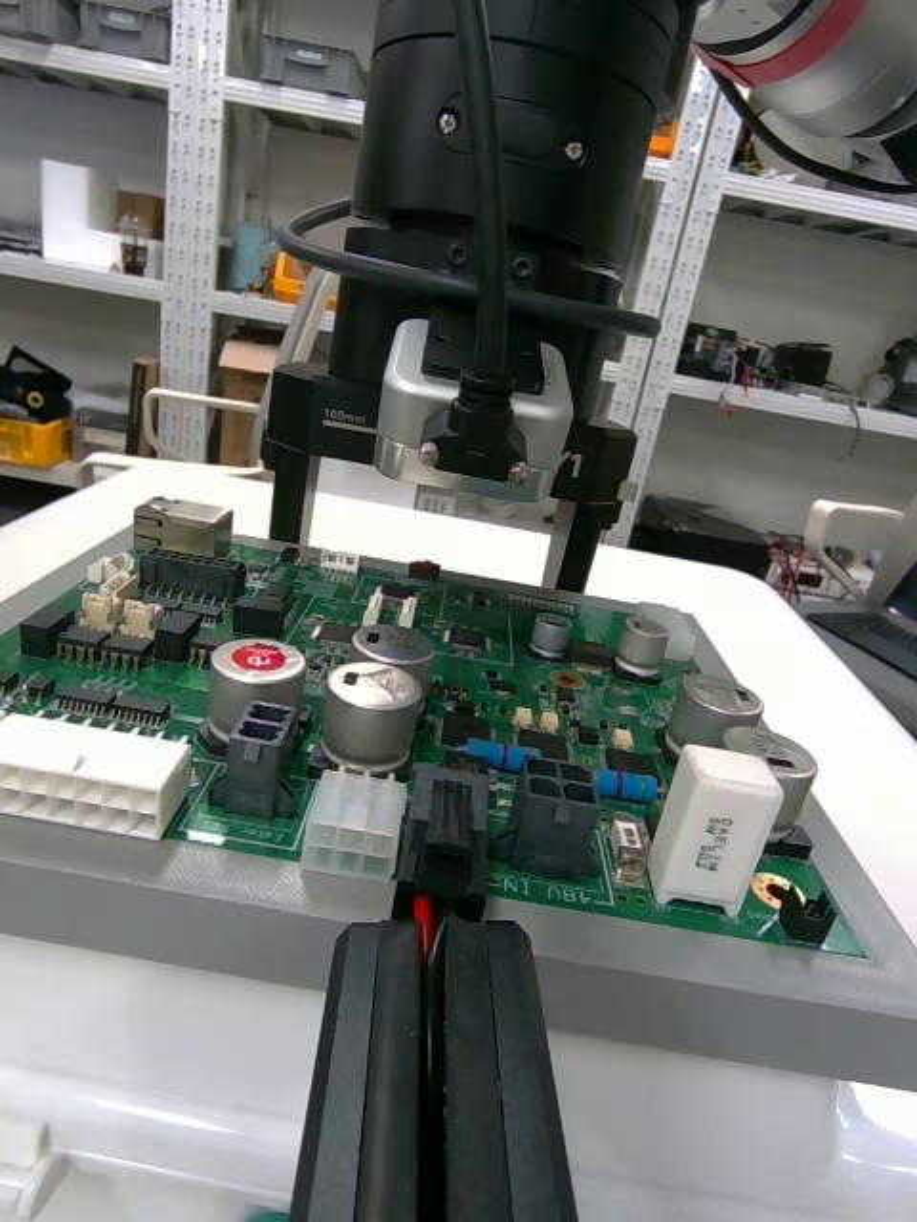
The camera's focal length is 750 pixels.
What's the distance to the small black plug at pixel 446,839 from the camera position? Round it.
4 inches

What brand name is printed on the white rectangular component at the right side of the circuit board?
DAELIM

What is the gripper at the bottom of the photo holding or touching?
It is gripping the red and black wires of a black plug at the edge of the circuit board.

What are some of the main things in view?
Circuit board, robot arm, table, shelves, chairs, laptop

